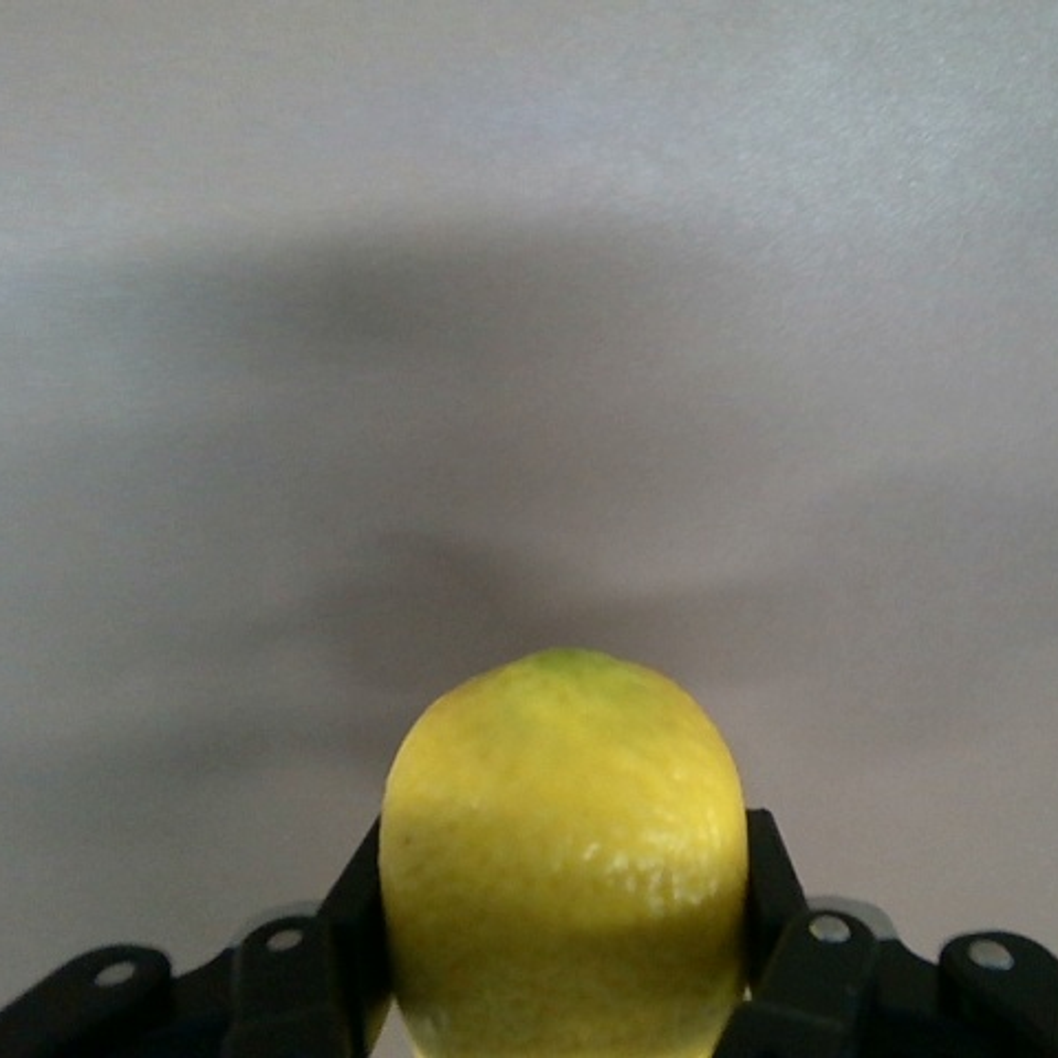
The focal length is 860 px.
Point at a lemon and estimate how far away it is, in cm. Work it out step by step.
Pixel: (563, 832)
Edge pixels: (380, 853), (746, 853)
Size in pixels = 746 - 380 = 366 px
Real size: about 5.8 cm
Distance from the camera = focal length * real size / size in pixels = 860 * 5.8 / 366 = 13.6 cm
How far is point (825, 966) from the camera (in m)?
0.104
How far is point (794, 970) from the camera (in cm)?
10.2
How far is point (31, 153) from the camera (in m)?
0.195
